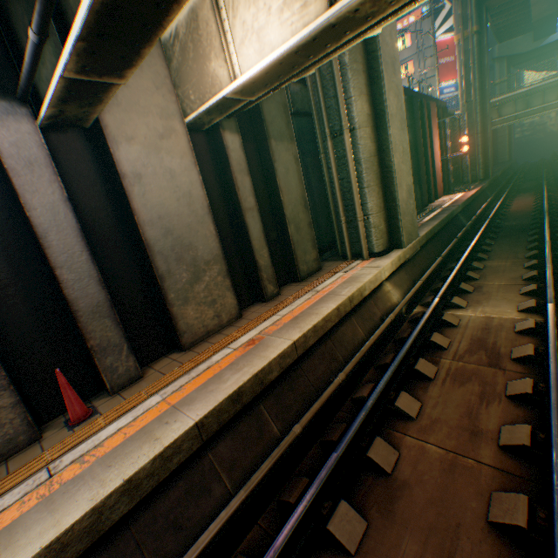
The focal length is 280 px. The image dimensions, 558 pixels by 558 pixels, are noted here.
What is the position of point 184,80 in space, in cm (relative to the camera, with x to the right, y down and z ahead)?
(-178, -373, 524)

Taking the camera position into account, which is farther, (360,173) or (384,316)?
(360,173)

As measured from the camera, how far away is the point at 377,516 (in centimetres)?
311

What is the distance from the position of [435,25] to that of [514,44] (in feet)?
48.6

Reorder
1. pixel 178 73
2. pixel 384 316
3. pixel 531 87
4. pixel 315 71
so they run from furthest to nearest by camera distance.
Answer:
pixel 531 87
pixel 315 71
pixel 384 316
pixel 178 73

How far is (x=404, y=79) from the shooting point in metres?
34.1

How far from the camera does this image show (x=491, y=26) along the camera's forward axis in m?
31.7

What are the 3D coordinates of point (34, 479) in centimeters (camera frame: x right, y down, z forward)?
(-276, 227, 315)

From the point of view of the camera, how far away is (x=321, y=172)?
1026 centimetres

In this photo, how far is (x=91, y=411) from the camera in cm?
415

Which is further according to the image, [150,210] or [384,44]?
[384,44]

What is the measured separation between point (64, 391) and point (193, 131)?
17.3 feet

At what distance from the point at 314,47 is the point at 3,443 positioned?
6551 mm

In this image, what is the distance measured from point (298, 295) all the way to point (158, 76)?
17.1 ft

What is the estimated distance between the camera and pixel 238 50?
4.27m

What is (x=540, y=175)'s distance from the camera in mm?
26562

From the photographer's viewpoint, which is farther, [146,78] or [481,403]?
[146,78]

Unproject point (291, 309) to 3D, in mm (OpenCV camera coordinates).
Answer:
(282, 670, 6215)

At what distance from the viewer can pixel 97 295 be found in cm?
433

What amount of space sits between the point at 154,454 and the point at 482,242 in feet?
42.8

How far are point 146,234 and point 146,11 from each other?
312 cm

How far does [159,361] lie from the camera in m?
5.29

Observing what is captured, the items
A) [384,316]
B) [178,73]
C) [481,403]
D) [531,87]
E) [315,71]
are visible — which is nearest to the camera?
[481,403]
